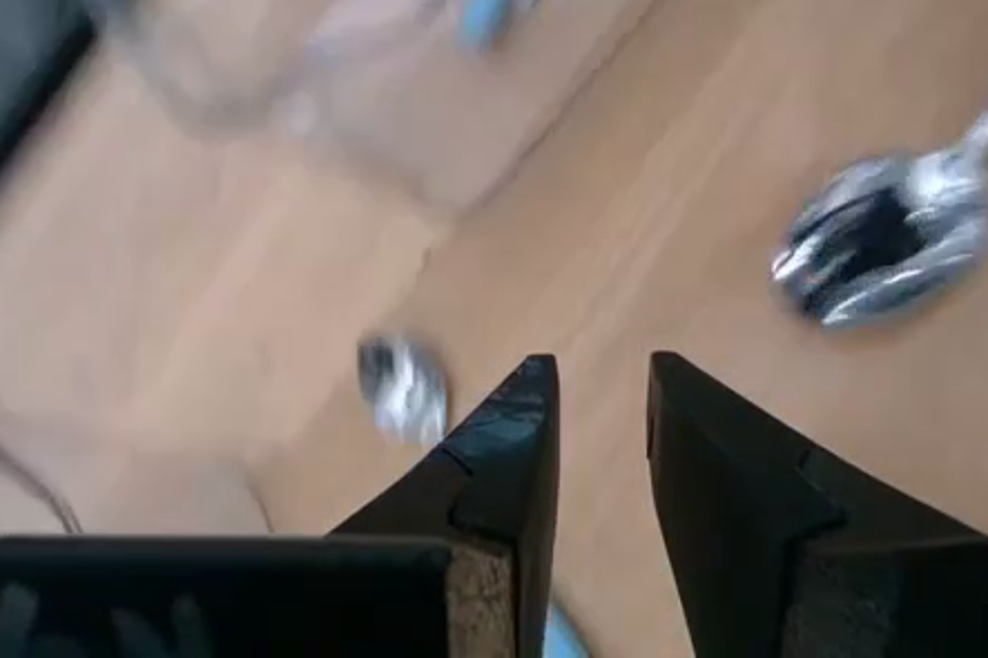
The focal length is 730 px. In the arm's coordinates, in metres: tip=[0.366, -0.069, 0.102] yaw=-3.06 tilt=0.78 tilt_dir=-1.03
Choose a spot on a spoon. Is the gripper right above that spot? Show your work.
Spoon: pixel (890, 233)
Where the gripper would land: (718, 446)
Error right in the picture ~ 0.052 m
Error up in the picture ~ 0.053 m
Picture right, in the arm's axes = (cos(yaw), sin(yaw)) = (cos(-3.06), sin(-3.06)) = (-0.997, -0.082)
Picture up, in the arm's axes = (-sin(yaw), cos(yaw)) = (0.082, -0.997)
Move = error right * picture right + error up * picture up = 0.052 * (-0.997, -0.082) + 0.053 * (0.082, -0.997) = (-0.047, -0.057) m
Goal = tip + move = (0.366, -0.069) + (-0.047, -0.057) = (0.319, -0.126) m
Distance to move = sqrt((-0.047)**2 + (-0.057)**2) = 0.074 m
Lined up (within 0.02 m)? 0.074 >= 0.02, so no
